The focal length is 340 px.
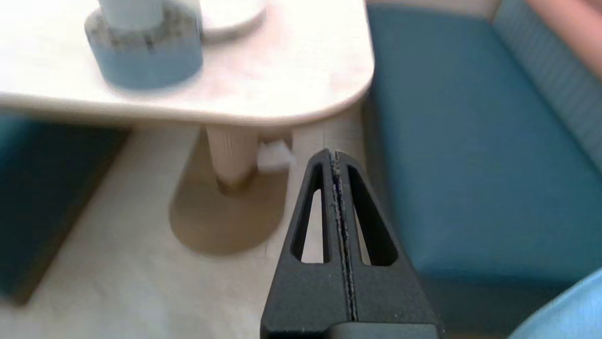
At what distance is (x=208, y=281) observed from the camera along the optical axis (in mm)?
948

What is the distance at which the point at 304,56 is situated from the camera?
0.450 m

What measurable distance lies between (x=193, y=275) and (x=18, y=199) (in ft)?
1.493

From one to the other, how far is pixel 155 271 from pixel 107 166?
0.443 m

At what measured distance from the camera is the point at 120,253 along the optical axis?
98.4 cm

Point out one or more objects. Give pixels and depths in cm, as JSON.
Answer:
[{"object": "tray", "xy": [144, 52], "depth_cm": 35.7}]

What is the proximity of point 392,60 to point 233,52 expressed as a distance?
2.267ft

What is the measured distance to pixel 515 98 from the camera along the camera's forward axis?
0.898 m

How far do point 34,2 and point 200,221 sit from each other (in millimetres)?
706

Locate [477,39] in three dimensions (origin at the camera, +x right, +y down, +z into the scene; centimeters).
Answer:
(58.6, -43.2, 113.1)

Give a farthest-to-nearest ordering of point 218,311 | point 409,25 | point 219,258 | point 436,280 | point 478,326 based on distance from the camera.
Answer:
1. point 409,25
2. point 219,258
3. point 218,311
4. point 478,326
5. point 436,280

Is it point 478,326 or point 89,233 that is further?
point 89,233

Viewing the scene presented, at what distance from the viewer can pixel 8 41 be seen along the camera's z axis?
0.437m

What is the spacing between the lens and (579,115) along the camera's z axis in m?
0.833

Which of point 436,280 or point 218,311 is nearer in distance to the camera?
point 436,280

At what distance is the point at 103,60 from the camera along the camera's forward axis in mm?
369

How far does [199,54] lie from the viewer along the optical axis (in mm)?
410

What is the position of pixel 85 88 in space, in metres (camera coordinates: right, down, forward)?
(-0.241, -0.091, 0.378)
